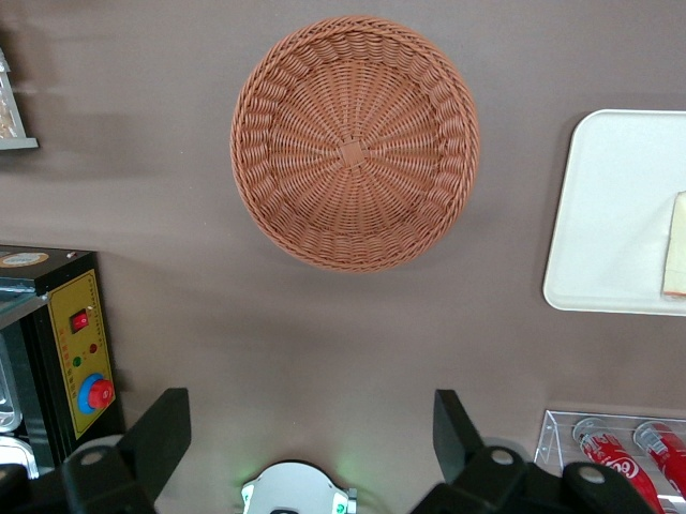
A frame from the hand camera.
1. Please report the distance between the fingertips and the round reddish-brown basket @ (354, 157). In millimetres, please. Return JSON.
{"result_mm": 411}
